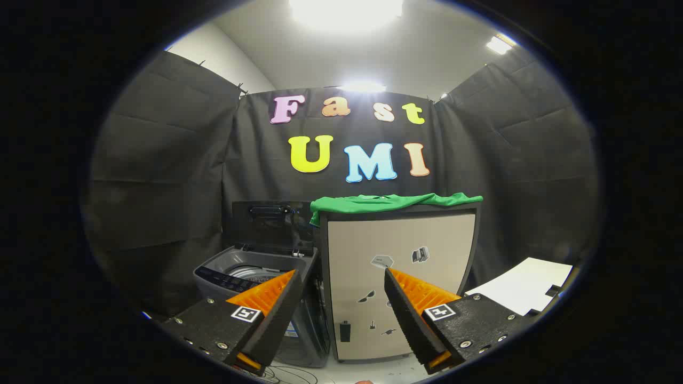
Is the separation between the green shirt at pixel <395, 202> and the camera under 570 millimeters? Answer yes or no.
yes
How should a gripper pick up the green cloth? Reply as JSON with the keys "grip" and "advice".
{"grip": "gentle pinch", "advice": "Pinch a loose fold and lift slowly so the fabric doesn't snag."}
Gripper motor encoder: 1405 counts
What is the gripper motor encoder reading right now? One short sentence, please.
The gripper motor encoder reads 1405 counts.
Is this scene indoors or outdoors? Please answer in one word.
Indoors
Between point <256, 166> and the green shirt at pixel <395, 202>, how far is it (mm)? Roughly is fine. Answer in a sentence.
Measured point to point, the green shirt at pixel <395, 202> and point <256, 166> are 1071 millimeters apart.
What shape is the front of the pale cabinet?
Roughly rectangular, with straight edges
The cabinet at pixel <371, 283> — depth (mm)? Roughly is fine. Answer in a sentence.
The scene depth at the cabinet at pixel <371, 283> is 352 millimeters.
